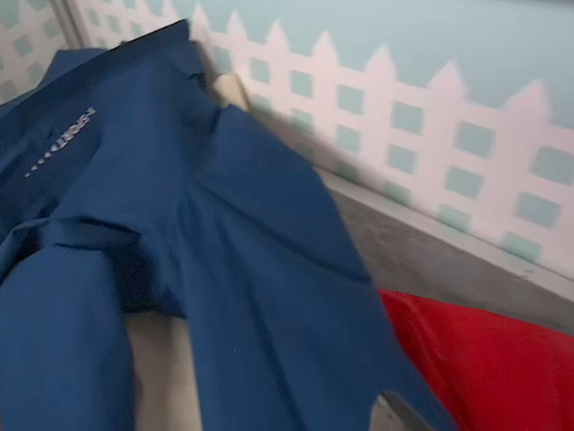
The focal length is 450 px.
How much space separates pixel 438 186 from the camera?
51.6 cm

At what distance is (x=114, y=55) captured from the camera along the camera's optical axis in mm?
449

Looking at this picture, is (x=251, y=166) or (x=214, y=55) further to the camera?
(x=214, y=55)

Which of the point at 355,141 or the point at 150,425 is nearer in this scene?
the point at 150,425

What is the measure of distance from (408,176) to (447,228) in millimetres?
64

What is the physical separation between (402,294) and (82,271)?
0.263m

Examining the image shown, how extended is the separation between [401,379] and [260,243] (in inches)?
4.70

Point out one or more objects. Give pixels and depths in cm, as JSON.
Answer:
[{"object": "beige garment", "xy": [167, 411], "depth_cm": 29.8}, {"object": "navy jacket", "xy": [109, 216], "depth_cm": 34.7}, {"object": "red garment", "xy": [542, 411], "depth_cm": 33.9}]

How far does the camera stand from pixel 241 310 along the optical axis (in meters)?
0.306

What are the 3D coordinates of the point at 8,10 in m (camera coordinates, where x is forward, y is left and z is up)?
(0.639, 0.456, 0.315)

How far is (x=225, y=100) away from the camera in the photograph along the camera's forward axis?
1.865 ft

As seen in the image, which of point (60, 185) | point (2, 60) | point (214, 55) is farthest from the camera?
point (2, 60)

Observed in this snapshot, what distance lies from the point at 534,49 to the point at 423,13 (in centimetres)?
8.5

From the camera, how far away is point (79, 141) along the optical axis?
0.406 m

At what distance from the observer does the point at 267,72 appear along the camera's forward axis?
54.9 cm

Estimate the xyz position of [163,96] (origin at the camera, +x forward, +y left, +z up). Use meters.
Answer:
(0.419, 0.122, 0.109)

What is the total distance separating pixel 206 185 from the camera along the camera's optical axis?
0.377m

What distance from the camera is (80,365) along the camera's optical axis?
0.264 m
